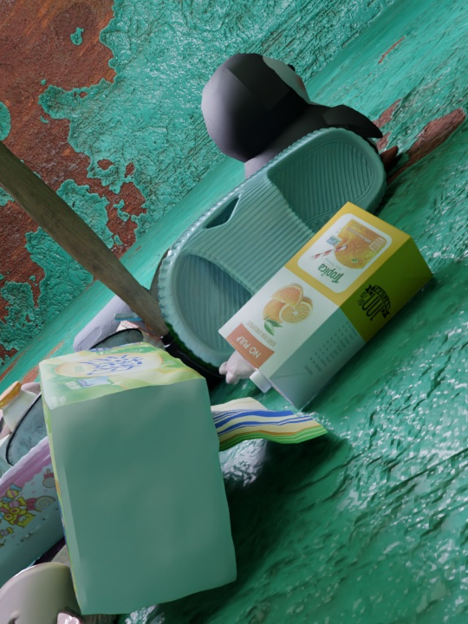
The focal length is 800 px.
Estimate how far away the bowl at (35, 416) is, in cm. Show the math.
Opposite edges: (6, 460), (138, 329)
Actual size parallel to the image plane ≈ 15.8 cm
Apparent size = sqrt((138 - 6)^2 + (460 - 329)^2) = 186 px
Distance from the camera = focal length * actual size / apparent size = 800 * 15.8 / 186 = 68.0 cm
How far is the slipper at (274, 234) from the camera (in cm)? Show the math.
Opposite edges: (362, 137), (173, 329)
Actual size parallel to the image plane ≈ 21.9 cm
Apparent size = sqrt((362 - 173)^2 + (329 - 137)^2) = 269 px
Distance from the camera = focal length * actual size / apparent size = 800 * 21.9 / 269 = 65.1 cm
